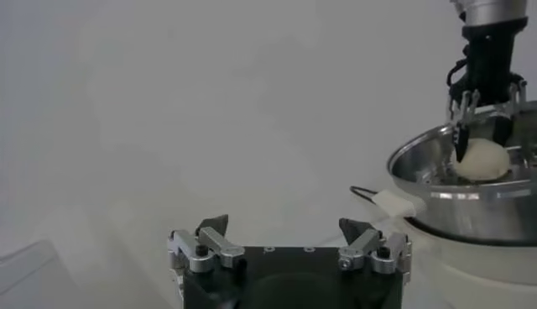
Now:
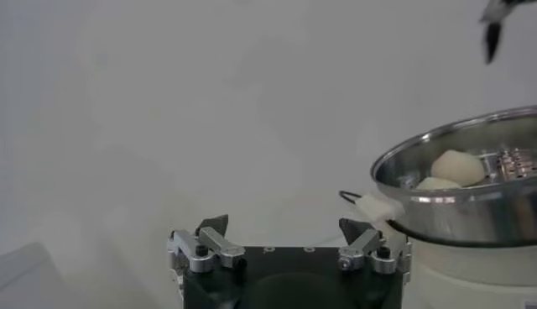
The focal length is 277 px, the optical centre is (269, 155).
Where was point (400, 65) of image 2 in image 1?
[413, 55]
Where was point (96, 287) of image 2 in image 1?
[106, 283]
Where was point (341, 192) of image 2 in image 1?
[352, 188]
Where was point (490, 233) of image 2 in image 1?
[517, 230]
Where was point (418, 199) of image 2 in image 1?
[438, 195]
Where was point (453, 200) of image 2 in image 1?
[477, 196]
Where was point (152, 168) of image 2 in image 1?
[160, 164]
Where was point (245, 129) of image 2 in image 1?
[254, 124]
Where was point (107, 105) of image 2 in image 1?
[114, 100]
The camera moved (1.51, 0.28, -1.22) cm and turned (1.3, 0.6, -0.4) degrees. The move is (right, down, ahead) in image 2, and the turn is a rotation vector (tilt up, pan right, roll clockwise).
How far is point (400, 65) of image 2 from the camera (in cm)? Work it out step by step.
Same point in image 1: (413, 55)
Lens distortion: small
Corrected for the turn = (413, 55) rotated by (-1.3, -0.6, 0.4) degrees = (409, 64)
Disparity in x = 409 - 400 = 9 px, too small to triangulate
Estimated depth ~ 65.3 cm
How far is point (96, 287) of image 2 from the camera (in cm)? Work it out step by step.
Same point in image 1: (106, 283)
Lens distortion: small
Corrected for the turn = (106, 283) rotated by (-1.3, -0.6, 0.4) degrees = (99, 290)
Disparity in x = 99 - 96 = 3 px, too small to triangulate
Estimated depth ~ 67.3 cm
